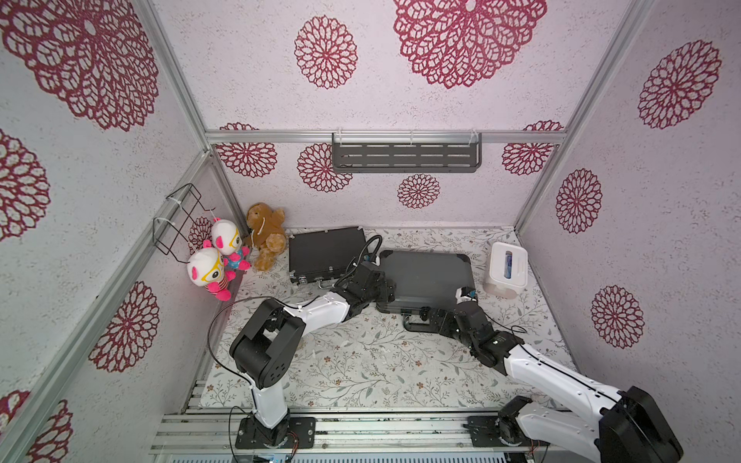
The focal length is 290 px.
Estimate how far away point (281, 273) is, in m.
1.100
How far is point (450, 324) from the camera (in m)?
0.765
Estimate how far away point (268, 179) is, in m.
1.094
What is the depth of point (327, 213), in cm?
122.7
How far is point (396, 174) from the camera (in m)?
1.094
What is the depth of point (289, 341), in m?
0.484
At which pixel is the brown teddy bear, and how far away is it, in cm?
(268, 231), 111.4 cm
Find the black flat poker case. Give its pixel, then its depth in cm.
(318, 255), 108.7 cm
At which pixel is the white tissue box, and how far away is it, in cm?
(506, 271), 102.2 cm
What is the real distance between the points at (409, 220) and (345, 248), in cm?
34.1
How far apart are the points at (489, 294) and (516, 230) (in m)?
0.409
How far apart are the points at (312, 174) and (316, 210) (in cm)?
17.6
